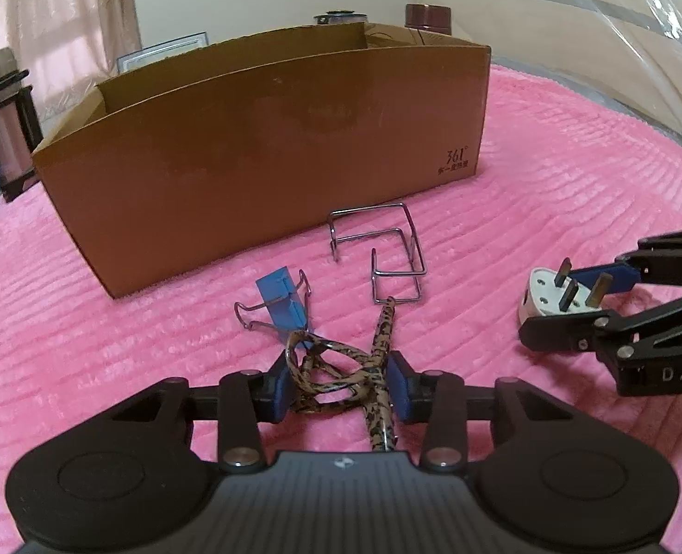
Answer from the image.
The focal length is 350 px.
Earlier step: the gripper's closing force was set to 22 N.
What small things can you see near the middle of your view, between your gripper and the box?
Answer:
I can see a blue binder clip, a bent metal wire piece and a speckled brown and black object with loops.
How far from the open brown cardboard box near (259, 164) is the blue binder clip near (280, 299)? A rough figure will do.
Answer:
0.09 meters
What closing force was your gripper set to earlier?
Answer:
22 N.
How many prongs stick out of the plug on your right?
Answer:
Three prongs.
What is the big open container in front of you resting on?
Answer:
It is resting on a pink, ribbed blanket.
